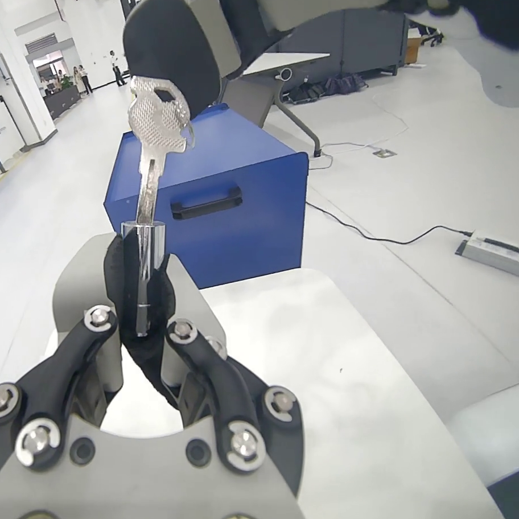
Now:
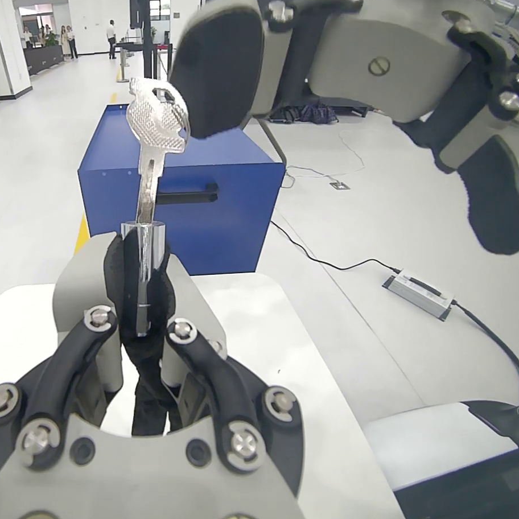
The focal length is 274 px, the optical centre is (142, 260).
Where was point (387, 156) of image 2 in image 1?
[431, 110]
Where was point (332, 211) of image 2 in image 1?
[381, 183]
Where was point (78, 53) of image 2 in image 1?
[92, 87]
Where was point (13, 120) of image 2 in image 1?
[45, 164]
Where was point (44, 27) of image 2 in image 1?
[58, 72]
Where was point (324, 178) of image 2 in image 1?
[366, 149]
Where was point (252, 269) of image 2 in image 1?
[297, 264]
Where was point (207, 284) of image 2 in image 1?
[249, 288]
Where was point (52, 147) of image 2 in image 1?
[83, 180]
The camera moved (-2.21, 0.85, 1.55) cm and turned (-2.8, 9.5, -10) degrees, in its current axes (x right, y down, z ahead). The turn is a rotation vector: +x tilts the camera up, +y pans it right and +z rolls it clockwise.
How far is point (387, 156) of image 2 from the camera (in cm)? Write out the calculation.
In image 1: (431, 110)
Lens distortion: too large to triangulate
Depth ~ 270.1 cm
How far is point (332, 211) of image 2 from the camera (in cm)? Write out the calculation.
In image 1: (381, 183)
Lens distortion: too large to triangulate
Depth ~ 194.5 cm
